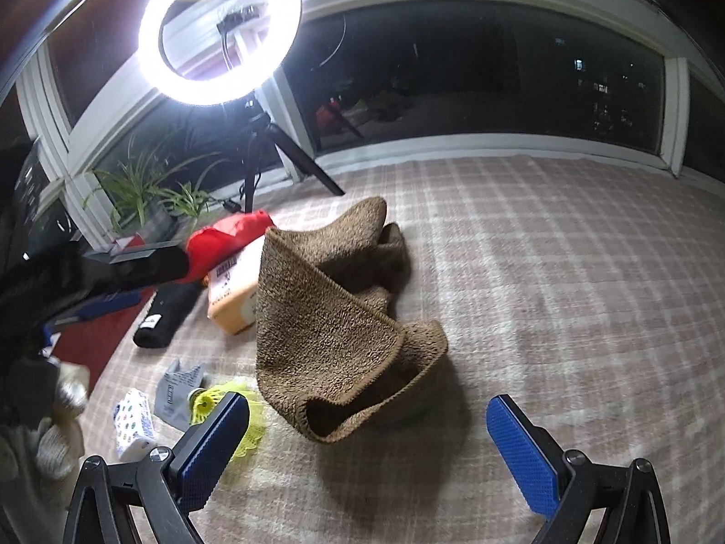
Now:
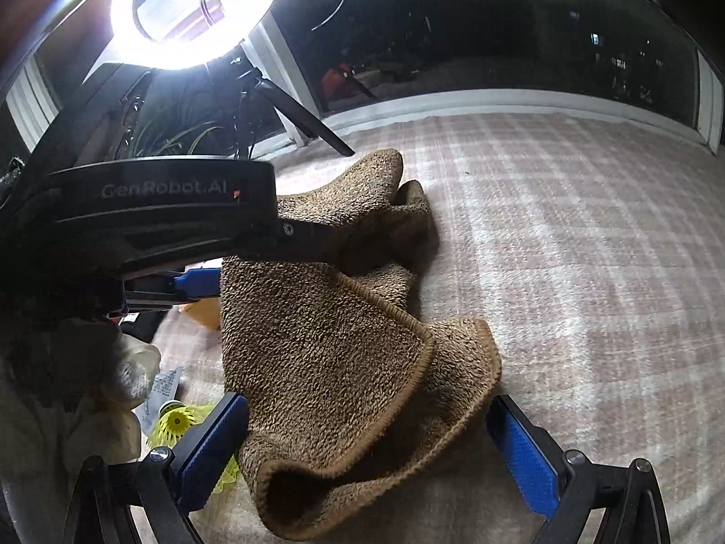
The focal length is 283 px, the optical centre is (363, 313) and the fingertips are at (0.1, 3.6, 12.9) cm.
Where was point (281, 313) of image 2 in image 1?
[304, 312]
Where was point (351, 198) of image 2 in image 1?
[349, 237]
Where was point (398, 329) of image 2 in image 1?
[382, 327]
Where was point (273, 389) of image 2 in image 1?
[296, 361]
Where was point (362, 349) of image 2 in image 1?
[359, 337]
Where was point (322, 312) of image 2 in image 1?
[333, 314]
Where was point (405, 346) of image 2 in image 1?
[387, 336]
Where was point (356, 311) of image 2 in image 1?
[355, 314]
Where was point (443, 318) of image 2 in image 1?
[411, 322]
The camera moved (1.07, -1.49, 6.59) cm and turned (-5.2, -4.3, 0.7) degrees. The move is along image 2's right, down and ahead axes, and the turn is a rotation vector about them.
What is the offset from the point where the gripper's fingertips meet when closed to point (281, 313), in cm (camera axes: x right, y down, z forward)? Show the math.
Same point in image 1: (304, 312)
Lens distortion: small
Without the rotation = (304, 312) rotated by (5.2, 4.3, -0.7) degrees = (326, 287)
Shift in x = 326 - 281 = 45 px
Pixels from centre = 326 - 363 = -37 px
Depth = (focal length · move right - pixels from centre · move ahead) / shift = (283 · 1.07 - (-37) · 6.59) / 45 = (302.81 - (-243.83)) / 45 = 546.64 / 45 = 12.1 cm
Right of the camera ≈ -3.7 cm
Down from the camera ≈ 0.0 cm
From the fingertips = (right, down, depth) - fingertips = (-3.7, 0.0, 12.1) - (0.1, 3.6, 12.9) = (-3.8, -3.6, -0.8) cm
Would closing now pinch that exact spot? no
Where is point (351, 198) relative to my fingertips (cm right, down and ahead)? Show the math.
Same point in image 1: (349, 237)
Lens distortion: small
Without the rotation = (349, 237) rotated by (5.2, 4.3, -0.7) degrees = (369, 209)
Shift in x = 369 - 351 = 18 px
Pixels from centre = 369 - 363 = 6 px
Depth = (focal length · move right - pixels from centre · move ahead) / shift = (283 · 1.07 - 6 · 6.59) / 18 = (302.81 - 39.54) / 18 = 263.27 / 18 = 14.6 cm
Right of the camera ≈ -0.7 cm
Down from the camera ≈ -6.3 cm
From the fingertips = (right, down, depth) - fingertips = (-0.7, -6.3, 14.6) - (0.1, 3.6, 12.9) = (-0.8, -9.9, 1.7) cm
Would closing now pinch that exact spot? no
